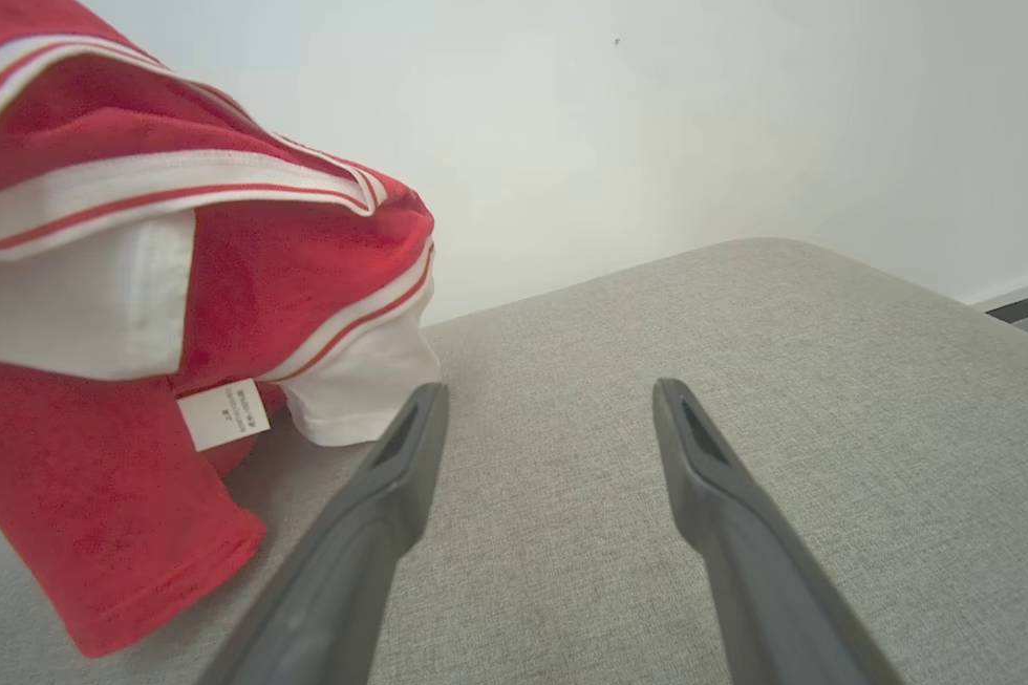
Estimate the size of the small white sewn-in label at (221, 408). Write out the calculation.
Physical span ~ 2.5 cm
Opposite edges: (215, 388), (231, 440)
Apparent span = sqrt((231 - 215)**2 + (440 - 388)**2) = 54 px
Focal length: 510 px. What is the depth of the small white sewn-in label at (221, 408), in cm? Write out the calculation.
Depth = focal length * physical span / apparent span = 510 * 2.5 / 54 = 23.6 cm
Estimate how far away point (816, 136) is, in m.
0.664
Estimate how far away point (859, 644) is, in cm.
5.8
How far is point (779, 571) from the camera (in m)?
0.068
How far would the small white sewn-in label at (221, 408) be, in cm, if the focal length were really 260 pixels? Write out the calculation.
Depth = focal length * physical span / apparent span = 260 * 2.5 / 54 = 12.0 cm
